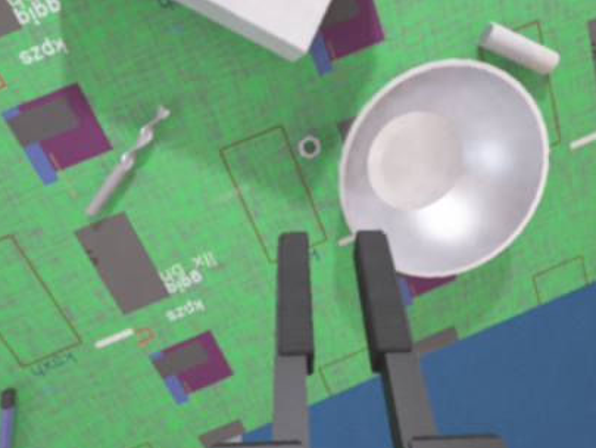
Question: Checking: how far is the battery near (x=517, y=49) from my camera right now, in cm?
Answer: 22.3 centimeters from the camera.

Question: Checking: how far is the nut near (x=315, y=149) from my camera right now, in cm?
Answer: 23.7 centimeters from the camera.

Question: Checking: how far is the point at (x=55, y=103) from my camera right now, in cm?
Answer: 21.5 centimeters from the camera.

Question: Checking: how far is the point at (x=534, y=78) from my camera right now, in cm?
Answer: 24.5 centimeters from the camera.

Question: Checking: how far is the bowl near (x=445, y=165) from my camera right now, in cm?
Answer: 25.3 centimeters from the camera.

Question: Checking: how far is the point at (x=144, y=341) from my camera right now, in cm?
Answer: 27.3 centimeters from the camera.

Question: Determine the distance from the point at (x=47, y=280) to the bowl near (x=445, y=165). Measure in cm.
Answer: approx 27.0 centimeters

